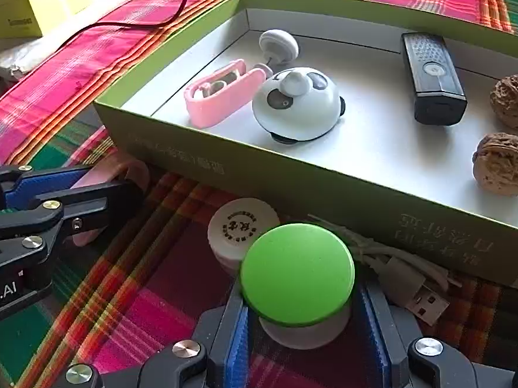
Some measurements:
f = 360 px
Q1. Horizontally in the camera view, the space between the black remote and the green-capped jar lies on which side of the green-capped jar, right or left?
a. right
b. left
A1. a

Q2. Drawing a vertical line through the black remote, how many of the green-capped jar and the black remote lie strictly to its left in the picture: one or none?
a. one
b. none
A2. a

Q3. Cropping slivers off the image's lower edge, which object is lost sooner, the green-capped jar or the black remote?
a. the black remote
b. the green-capped jar
A3. b

Q4. If the camera moved only as far as the green-capped jar is away, would it still fall short of the black remote?
a. yes
b. no
A4. a

